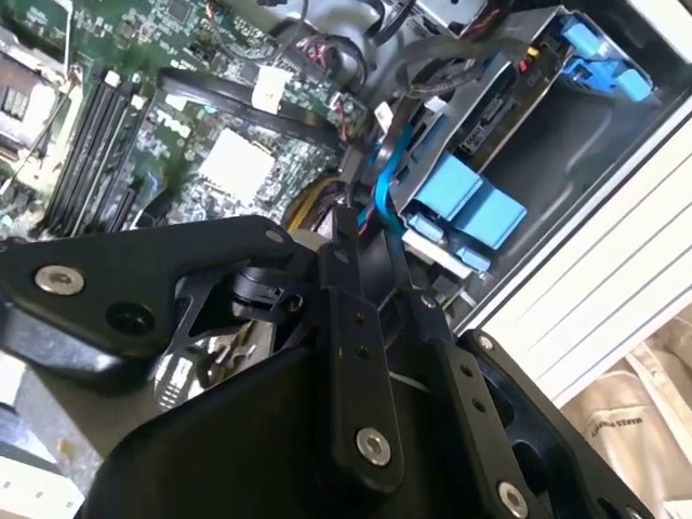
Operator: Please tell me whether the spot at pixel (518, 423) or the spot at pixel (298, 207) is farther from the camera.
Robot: I think the spot at pixel (298, 207).
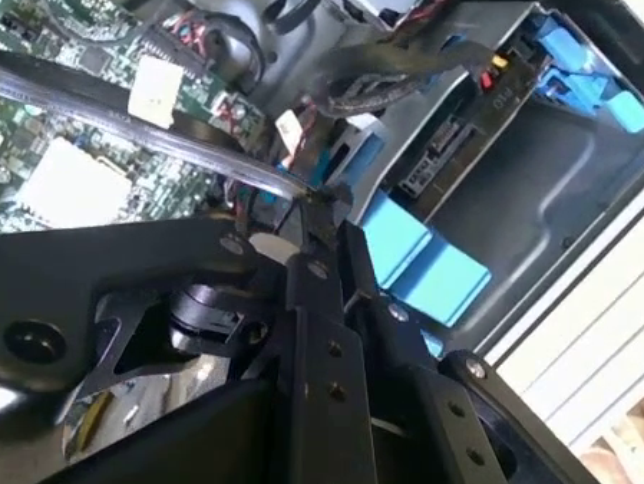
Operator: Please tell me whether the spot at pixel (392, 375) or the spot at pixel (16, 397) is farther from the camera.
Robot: I think the spot at pixel (392, 375).
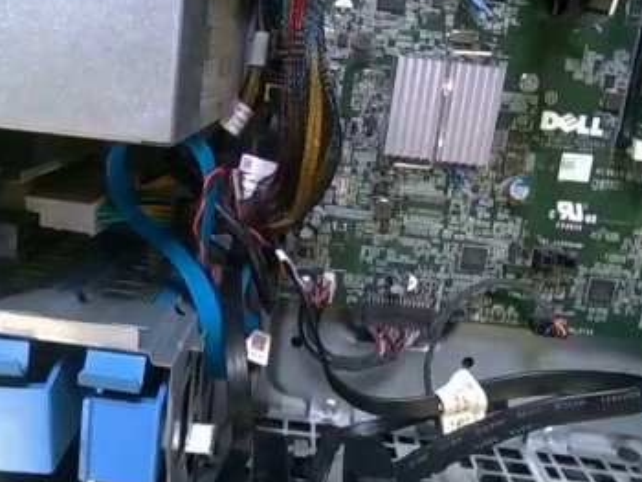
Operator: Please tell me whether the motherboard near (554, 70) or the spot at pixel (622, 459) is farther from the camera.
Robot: I think the spot at pixel (622, 459).
